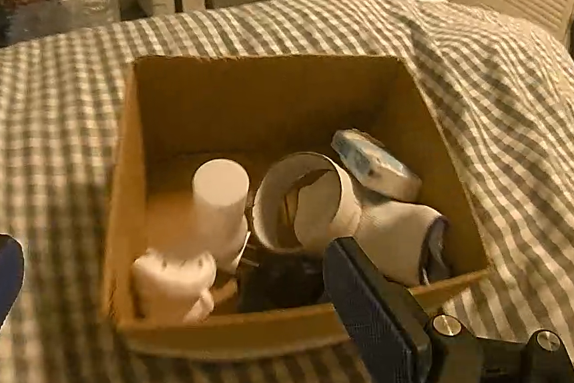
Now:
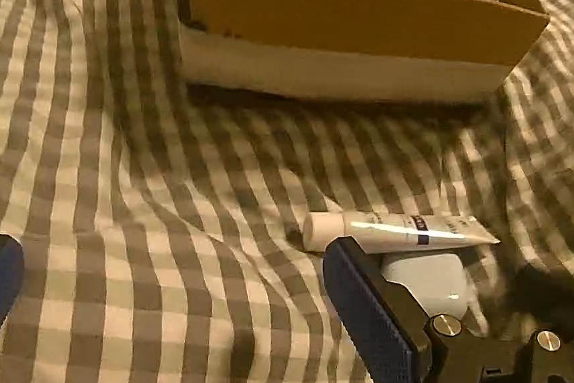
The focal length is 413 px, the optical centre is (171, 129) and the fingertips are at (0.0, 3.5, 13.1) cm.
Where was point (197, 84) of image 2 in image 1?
[142, 353]
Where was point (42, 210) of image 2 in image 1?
out of view
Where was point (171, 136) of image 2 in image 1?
out of view
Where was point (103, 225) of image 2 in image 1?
out of view
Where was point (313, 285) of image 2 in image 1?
out of view
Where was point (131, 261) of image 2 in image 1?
out of view
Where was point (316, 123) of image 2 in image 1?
[254, 369]
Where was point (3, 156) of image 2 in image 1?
out of view
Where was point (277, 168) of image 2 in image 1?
out of view
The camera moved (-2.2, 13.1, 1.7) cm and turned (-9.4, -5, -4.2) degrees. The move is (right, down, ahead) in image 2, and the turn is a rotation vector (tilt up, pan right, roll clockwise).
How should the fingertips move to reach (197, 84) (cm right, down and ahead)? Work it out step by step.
Same point in image 1: (142, 353)
Lens distortion: too large to triangulate
Depth ≈ 25.7 cm
Right of the camera = (x - centre x) * depth / focal length = (197 - 171) * 25.7 / 413 = 1.6 cm
Down from the camera = (y - centre y) * depth / focal length = (84 - 129) * 25.7 / 413 = -2.8 cm
Offset = (right, down, depth) - fingertips = (1.6, -2.8, 25.7) - (0.0, 3.5, 13.1) = (1.6, -6.3, 12.6) cm
Between the fingers? no
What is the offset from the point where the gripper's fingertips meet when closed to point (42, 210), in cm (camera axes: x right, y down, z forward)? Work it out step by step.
Same point in image 1: out of view, so can't triangulate
Depth ≈ 15.5 cm
Right of the camera ≈ -5.1 cm
Down from the camera ≈ 3.2 cm
Offset = (right, down, depth) - fingertips = (-5.1, 3.2, 15.5) - (0.0, 3.5, 13.1) = (-5.1, -0.3, 2.4) cm
Between the fingers? no
